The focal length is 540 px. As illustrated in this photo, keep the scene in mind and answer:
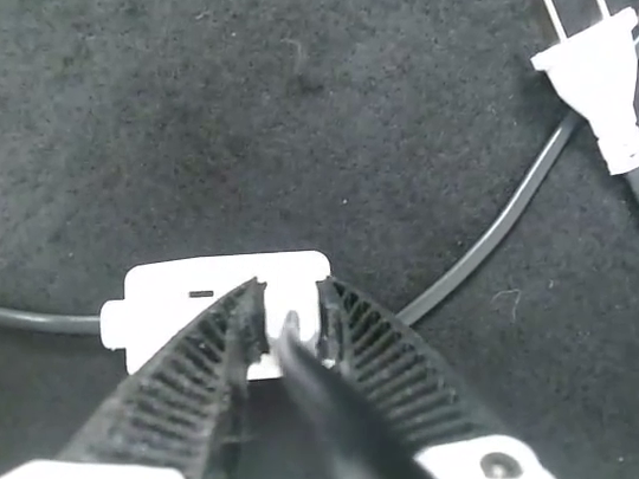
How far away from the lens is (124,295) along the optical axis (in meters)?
0.144

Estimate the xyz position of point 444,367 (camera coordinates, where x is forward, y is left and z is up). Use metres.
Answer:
(0.098, -0.023, -0.023)

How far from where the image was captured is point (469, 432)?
8.6cm

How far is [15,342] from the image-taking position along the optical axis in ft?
0.472

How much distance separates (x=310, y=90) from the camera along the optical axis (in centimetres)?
14.4

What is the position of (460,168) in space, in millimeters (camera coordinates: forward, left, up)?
(145, -38, 19)

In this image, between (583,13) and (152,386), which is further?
(583,13)

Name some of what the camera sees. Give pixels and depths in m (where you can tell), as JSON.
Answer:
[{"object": "small white two-prong plug", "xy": [600, 73], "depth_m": 0.134}, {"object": "white outlet socket", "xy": [180, 315]}]

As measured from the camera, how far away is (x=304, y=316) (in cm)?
12.5

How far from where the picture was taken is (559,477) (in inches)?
5.71

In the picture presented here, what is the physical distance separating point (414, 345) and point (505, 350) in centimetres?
5.3

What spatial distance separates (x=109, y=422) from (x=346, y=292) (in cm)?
5.5

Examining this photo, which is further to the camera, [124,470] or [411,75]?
[411,75]

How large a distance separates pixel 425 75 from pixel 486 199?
38mm

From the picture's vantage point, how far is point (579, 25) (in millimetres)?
145

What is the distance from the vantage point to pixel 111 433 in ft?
0.279

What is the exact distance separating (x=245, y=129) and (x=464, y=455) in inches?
3.88
